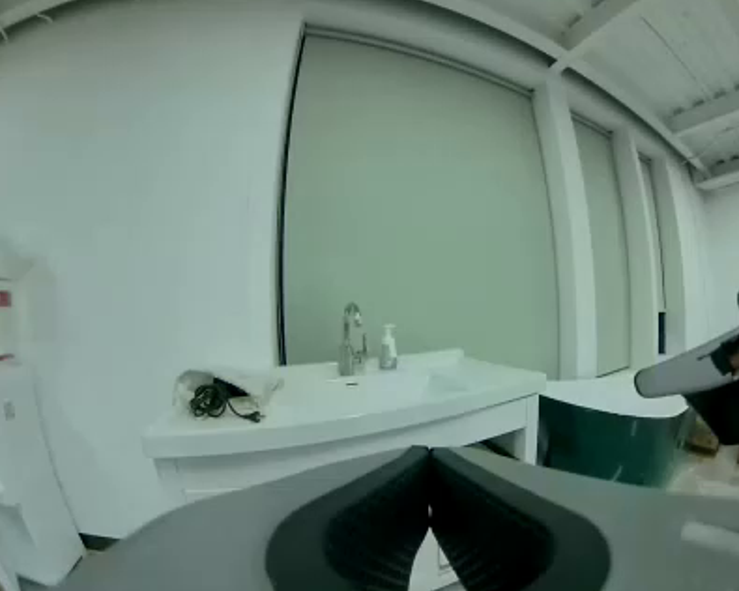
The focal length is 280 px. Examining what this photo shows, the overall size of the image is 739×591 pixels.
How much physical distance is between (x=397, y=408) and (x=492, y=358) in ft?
3.262

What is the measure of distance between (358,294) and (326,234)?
0.297 m

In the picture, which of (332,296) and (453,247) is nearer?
(332,296)

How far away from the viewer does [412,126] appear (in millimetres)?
1394

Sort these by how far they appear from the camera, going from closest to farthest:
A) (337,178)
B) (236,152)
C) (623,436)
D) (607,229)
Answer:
(623,436)
(236,152)
(337,178)
(607,229)

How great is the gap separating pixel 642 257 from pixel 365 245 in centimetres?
227.2

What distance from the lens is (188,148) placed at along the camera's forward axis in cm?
99.4

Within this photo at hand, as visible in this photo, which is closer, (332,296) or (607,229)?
(332,296)

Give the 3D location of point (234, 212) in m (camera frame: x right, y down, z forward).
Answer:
(-0.505, -0.307, 1.023)

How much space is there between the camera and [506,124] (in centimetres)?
156.2

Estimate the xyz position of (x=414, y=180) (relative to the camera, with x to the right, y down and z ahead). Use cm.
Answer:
(21.2, -58.6, 136.7)

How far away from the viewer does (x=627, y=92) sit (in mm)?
1460

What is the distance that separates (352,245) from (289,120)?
69.2cm

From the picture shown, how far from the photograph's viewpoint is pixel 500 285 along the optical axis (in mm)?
1437

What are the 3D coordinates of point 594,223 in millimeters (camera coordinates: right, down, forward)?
(1656, -577, 1677)

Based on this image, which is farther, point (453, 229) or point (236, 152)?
point (453, 229)

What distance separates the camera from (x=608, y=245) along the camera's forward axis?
1.709 m

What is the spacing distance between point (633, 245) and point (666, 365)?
260.1 centimetres

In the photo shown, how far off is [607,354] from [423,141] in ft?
6.476

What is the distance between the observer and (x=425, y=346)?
130.0cm

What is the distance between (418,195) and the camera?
1.366 metres

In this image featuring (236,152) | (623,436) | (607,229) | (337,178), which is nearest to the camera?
(623,436)

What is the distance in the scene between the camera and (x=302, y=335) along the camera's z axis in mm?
1186
